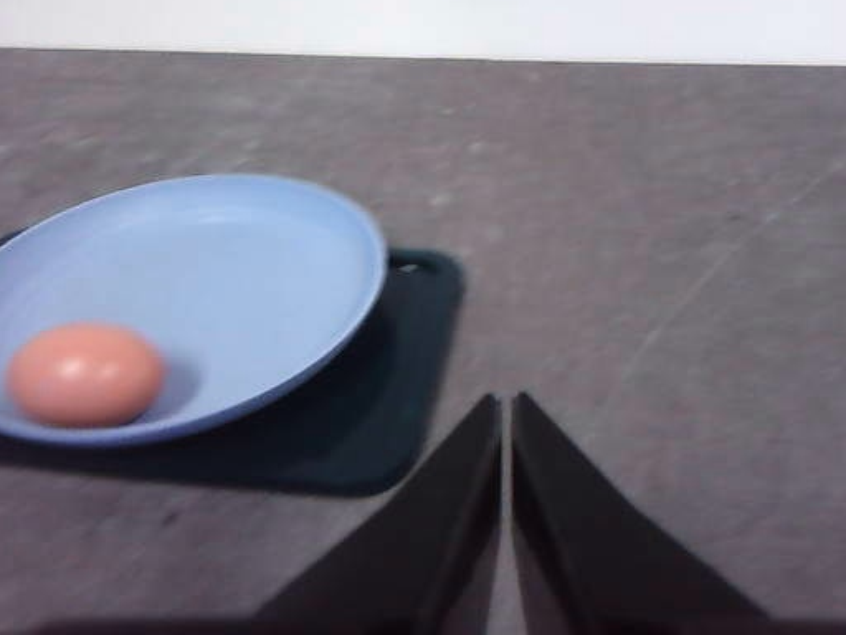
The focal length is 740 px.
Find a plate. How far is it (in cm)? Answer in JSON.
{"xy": [243, 272], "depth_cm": 40.1}
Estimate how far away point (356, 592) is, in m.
0.069
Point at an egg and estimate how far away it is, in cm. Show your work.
Pixel: (85, 374)
Endpoints: (85, 323), (85, 429)
Apparent size = 429 - 323 = 106 px
Physical size ≈ 4.2 cm
Depth = focal length * physical size / apparent size = 740 * 4.2 / 106 = 29.3 cm
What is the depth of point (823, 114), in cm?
61.8
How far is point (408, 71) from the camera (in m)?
0.696
